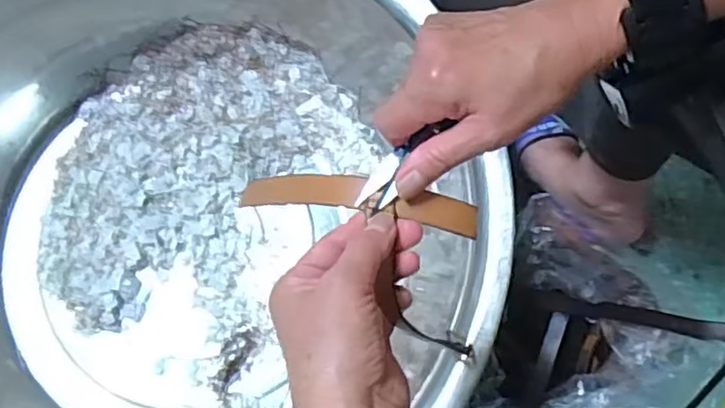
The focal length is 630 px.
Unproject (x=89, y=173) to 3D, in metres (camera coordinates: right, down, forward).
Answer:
(-0.338, -0.038, 0.776)

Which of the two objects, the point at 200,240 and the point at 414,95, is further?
the point at 200,240

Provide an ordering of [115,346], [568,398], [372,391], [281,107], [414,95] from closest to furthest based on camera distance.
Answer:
[372,391], [414,95], [568,398], [115,346], [281,107]

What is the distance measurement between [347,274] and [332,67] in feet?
1.740

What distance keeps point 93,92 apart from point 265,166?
0.245 metres

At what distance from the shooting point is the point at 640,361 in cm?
59.4

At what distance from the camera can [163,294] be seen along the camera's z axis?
740 mm

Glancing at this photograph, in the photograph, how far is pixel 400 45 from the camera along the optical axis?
684 mm

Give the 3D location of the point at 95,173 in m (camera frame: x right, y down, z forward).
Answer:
(-0.330, -0.038, 0.775)

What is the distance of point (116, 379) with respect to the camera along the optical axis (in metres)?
0.709

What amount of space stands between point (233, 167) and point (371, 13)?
24.6 cm

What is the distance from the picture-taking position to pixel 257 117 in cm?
78.7

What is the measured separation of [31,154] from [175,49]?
221mm

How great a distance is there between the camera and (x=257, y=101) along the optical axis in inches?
31.30

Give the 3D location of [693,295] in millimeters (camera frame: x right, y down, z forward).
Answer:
(383, 106, 725)

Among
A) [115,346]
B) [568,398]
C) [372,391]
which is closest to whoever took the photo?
[372,391]

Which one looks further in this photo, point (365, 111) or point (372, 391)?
point (365, 111)

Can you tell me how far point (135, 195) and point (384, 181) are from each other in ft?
1.667

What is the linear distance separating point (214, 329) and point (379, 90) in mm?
340

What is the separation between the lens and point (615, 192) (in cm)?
63.7

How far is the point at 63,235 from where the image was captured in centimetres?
75.6

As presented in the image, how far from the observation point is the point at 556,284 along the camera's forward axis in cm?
59.9

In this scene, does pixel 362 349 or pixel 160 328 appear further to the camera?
pixel 160 328
